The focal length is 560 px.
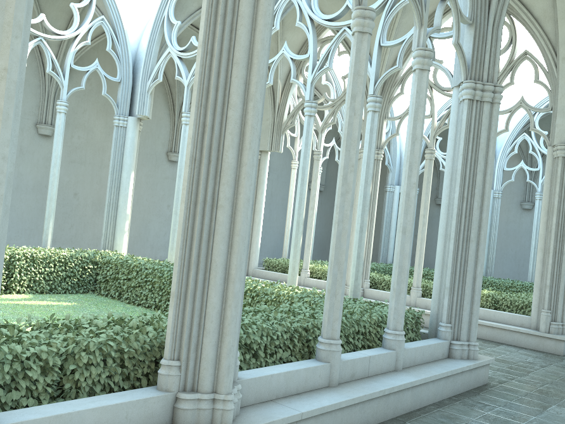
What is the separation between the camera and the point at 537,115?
19897 millimetres

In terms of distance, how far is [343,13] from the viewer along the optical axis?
9446mm

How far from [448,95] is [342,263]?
29.0 ft

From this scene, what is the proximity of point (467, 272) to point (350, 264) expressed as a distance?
6566mm

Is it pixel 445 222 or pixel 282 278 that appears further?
pixel 282 278

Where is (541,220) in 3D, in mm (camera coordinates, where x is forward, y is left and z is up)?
(11394, -5251, -181)

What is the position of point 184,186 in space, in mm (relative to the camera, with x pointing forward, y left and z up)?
(4043, 709, 187)

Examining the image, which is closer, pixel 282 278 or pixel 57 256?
pixel 57 256

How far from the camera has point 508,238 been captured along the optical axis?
24.2 meters

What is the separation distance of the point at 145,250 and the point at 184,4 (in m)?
8.79

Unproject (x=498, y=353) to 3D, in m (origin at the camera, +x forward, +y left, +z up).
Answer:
(10.12, -3.90, -2.56)

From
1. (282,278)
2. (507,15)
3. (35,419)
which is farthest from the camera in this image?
(282,278)

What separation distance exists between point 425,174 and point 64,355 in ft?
35.0

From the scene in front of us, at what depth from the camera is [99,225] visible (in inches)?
692

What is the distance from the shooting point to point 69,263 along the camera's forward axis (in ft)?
37.5

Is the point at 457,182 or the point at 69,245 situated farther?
the point at 69,245

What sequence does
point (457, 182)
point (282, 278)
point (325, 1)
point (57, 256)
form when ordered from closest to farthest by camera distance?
1. point (457, 182)
2. point (57, 256)
3. point (325, 1)
4. point (282, 278)

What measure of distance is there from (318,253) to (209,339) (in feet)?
73.4

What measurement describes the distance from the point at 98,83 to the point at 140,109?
5.35 m

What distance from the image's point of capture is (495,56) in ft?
25.3

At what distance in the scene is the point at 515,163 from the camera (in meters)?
24.4

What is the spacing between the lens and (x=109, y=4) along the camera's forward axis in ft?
41.9

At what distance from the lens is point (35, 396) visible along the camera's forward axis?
11.9 feet
